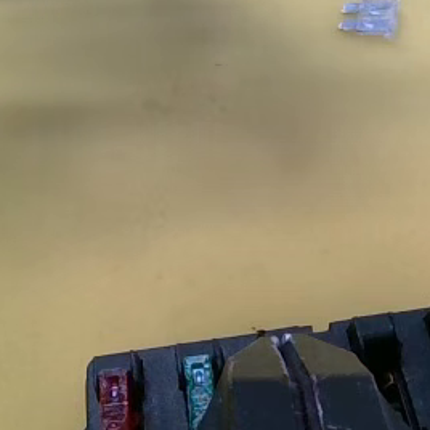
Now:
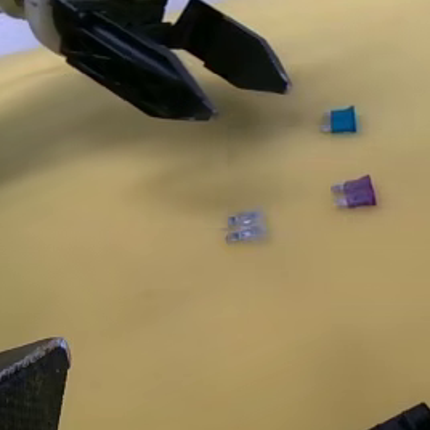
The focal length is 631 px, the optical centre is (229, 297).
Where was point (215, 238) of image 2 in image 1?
[323, 23]
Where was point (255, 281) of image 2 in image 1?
[361, 86]
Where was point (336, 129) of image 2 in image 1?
out of view
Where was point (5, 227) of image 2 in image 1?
out of view
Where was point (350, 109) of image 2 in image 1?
out of view
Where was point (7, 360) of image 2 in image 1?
on the gripper
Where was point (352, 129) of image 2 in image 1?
out of view
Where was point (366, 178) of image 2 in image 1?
out of view
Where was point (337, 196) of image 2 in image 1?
out of view
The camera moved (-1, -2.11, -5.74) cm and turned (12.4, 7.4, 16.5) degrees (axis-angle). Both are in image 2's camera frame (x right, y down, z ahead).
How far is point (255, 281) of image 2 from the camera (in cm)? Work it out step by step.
Same point in image 1: (361, 86)
Lens distortion: small
Corrected for the turn = (361, 86) rotated by (-12.4, -7.4, -16.5) degrees = (232, 215)
Shift in y = 215 - 281 = -66 px
Pixels from centre = 215 - 297 = -82 px
Depth = (focal length * move down - pixels from centre * move ahead) / shift = (631 * (-2.11) - (-82) * (-5.74)) / (-66) = (-1331.41 - 470.68) / (-66) = -1802.09 / (-66) = 27.3 cm
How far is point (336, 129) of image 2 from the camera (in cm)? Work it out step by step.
Same point in image 1: out of view, so can't triangulate
Estimated depth ≈ 33.8 cm
